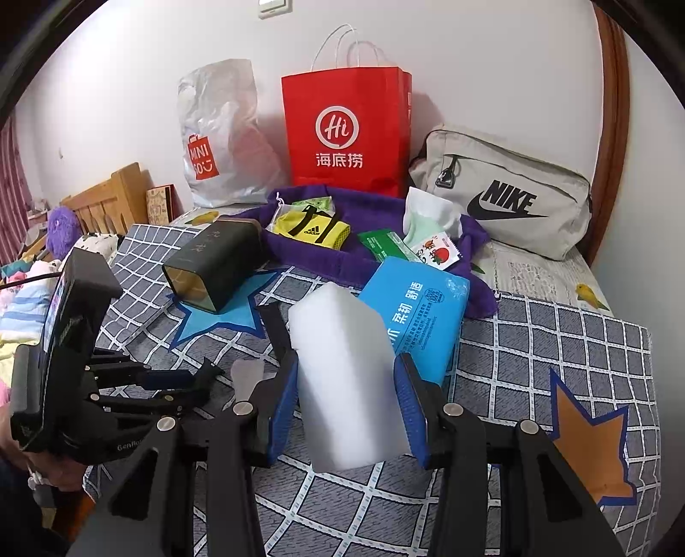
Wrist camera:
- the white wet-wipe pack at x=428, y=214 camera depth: 33 centimetres
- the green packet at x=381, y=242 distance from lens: 36 centimetres
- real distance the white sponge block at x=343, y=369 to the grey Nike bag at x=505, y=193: 40 centimetres
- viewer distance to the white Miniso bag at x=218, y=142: 40 centimetres
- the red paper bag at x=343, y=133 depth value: 42 centimetres
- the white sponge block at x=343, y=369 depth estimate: 11 centimetres
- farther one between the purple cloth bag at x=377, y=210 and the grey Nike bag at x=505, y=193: the purple cloth bag
